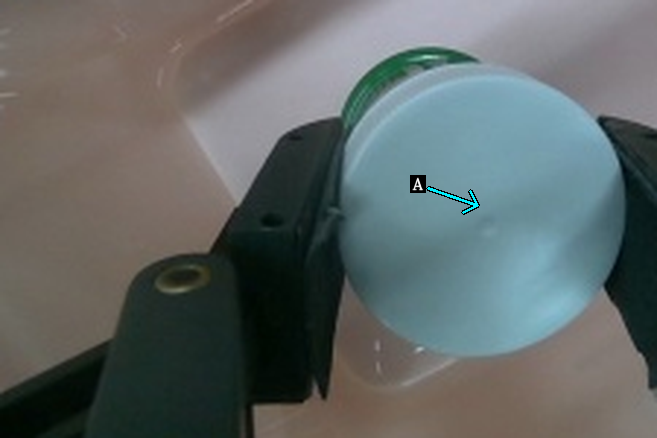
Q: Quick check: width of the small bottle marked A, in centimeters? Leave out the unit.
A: 4.1
